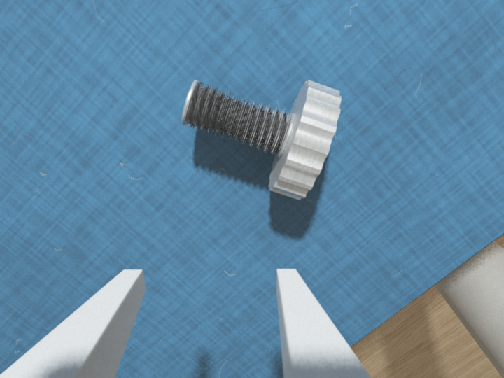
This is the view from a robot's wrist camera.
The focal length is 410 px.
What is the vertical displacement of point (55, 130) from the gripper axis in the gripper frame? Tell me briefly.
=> Target offset 16 millimeters up.
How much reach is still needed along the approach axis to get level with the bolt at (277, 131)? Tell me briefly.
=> 76 millimeters along the approach axis.
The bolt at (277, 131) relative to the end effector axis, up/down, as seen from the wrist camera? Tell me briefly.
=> That's 22 millimeters up, gripper frame.
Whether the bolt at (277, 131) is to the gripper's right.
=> yep
